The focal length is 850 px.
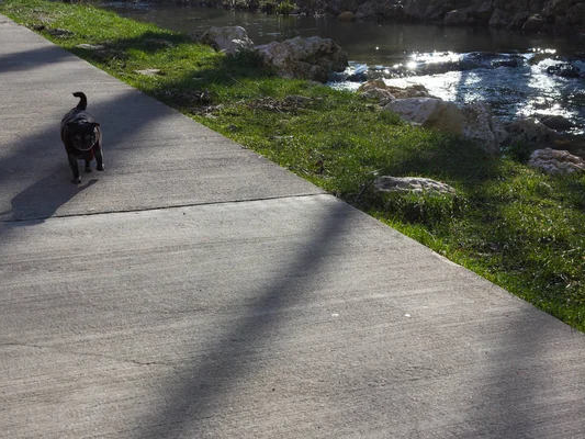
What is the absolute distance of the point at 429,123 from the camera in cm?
943

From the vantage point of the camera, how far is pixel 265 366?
3332 mm

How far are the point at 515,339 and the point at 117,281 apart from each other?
1.85 m

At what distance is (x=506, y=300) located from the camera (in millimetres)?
3990

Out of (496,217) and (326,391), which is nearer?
(326,391)

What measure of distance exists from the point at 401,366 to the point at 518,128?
8.36m

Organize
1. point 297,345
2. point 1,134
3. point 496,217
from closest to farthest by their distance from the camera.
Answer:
point 297,345 → point 496,217 → point 1,134

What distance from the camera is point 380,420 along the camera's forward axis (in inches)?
116

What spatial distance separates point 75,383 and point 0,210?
219 cm

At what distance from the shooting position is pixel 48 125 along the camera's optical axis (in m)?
7.30

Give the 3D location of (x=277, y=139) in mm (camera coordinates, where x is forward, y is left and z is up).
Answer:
(7090, 128, 660)

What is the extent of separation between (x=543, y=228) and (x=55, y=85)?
238 inches

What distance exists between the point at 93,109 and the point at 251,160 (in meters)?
2.30

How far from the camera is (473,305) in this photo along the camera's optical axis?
12.8 feet

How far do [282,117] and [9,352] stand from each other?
501cm

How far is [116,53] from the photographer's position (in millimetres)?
11775

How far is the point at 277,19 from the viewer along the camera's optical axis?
28.1m

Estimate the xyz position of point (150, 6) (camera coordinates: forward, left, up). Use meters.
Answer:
(32.00, 5.30, 8.00)

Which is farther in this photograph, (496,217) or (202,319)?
(496,217)

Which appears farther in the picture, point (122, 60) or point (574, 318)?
point (122, 60)

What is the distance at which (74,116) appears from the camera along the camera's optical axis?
5.57 metres

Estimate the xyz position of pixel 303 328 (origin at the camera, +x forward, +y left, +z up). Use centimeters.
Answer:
(364, -5, -46)

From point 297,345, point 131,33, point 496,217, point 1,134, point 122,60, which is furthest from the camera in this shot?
point 131,33
